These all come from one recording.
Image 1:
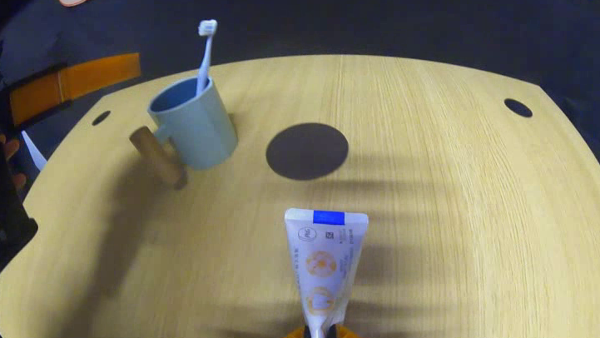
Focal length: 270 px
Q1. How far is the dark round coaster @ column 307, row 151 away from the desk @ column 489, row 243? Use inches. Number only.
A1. 9.0

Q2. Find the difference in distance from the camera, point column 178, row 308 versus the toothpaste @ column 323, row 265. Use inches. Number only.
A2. 2.8

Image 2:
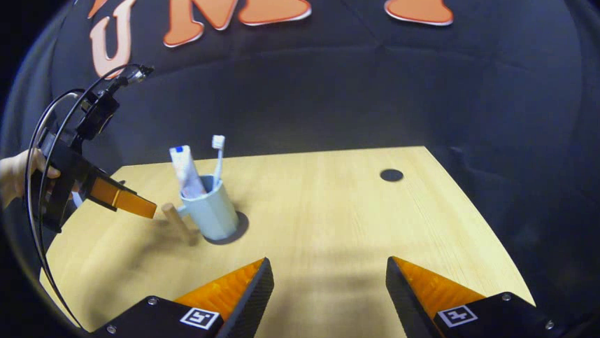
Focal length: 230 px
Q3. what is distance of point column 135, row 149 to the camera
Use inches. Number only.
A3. 26.2

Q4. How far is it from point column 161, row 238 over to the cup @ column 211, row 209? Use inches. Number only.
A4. 6.9

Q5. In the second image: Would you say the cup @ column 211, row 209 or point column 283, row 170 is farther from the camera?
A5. point column 283, row 170

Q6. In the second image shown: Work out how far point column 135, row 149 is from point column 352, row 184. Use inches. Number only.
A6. 29.8

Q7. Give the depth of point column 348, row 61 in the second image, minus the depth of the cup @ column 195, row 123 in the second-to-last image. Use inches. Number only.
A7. 6.2

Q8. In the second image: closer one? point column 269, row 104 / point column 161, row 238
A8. point column 161, row 238

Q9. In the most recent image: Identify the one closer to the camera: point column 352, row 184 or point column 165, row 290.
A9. point column 165, row 290

